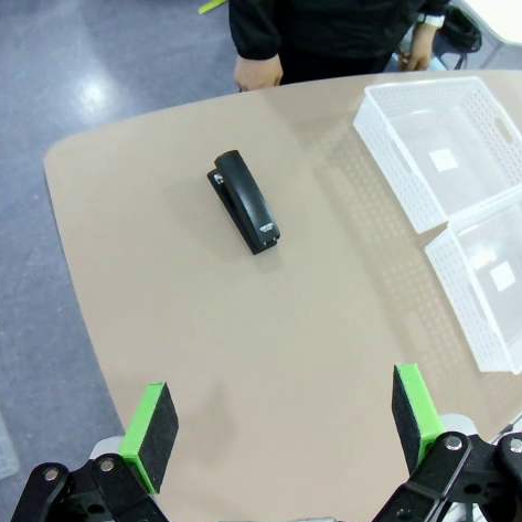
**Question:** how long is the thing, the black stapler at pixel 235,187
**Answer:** about 11.6 centimeters

